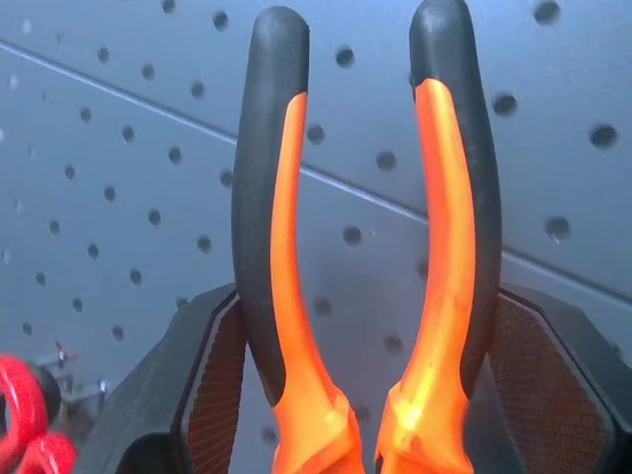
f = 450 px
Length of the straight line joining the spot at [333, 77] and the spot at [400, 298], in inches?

around 2.7 in

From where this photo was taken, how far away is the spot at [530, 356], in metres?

around 0.078 m

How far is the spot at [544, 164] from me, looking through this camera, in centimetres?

around 11.7 cm

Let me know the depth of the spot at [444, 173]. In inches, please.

around 3.1 in

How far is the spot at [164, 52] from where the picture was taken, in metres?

around 0.162 m

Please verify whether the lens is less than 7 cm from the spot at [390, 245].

no

